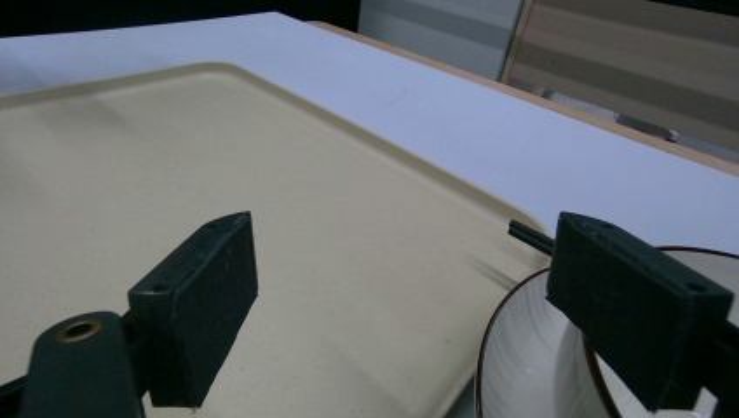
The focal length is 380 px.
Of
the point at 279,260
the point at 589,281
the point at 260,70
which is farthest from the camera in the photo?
the point at 260,70

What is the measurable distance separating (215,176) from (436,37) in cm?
142.5

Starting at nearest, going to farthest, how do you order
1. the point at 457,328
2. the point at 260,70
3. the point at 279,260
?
the point at 457,328 < the point at 279,260 < the point at 260,70

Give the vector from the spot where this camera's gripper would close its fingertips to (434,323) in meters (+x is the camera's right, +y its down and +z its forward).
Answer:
(0.022, 0.045, 0.065)

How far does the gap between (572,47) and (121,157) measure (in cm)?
133.7

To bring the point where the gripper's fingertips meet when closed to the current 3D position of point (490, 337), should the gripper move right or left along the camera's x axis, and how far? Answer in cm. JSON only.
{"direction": "right", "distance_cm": 3.7}

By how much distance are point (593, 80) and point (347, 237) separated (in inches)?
51.28

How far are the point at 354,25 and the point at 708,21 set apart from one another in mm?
1126

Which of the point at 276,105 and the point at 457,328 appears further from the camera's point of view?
the point at 276,105

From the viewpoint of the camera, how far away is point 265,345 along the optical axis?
16.1 centimetres

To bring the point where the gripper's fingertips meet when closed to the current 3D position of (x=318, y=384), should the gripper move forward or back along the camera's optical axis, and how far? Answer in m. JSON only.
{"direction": "forward", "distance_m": 0.037}

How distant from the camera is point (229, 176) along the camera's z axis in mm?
256

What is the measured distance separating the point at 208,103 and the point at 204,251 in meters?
0.312

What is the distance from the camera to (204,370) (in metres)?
0.067

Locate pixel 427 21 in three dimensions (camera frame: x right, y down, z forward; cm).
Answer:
(23.2, -73.0, 145.9)

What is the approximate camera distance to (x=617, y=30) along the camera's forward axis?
3.616ft

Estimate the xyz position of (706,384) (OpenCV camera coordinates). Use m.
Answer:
(0.058, 0.030, 0.064)

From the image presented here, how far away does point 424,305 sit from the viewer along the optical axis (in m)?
0.185

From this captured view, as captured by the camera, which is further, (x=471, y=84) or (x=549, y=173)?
(x=471, y=84)

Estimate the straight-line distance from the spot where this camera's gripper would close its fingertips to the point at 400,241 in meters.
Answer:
0.109

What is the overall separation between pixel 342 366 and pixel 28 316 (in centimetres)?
13.7

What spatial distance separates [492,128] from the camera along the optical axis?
0.359 meters

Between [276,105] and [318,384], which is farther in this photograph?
[276,105]

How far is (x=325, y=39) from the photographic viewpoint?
550 millimetres

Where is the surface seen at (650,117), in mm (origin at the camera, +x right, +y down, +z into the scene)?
(863, -282, 1144)

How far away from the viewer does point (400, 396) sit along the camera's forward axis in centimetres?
14.9

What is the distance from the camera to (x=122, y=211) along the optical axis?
218mm
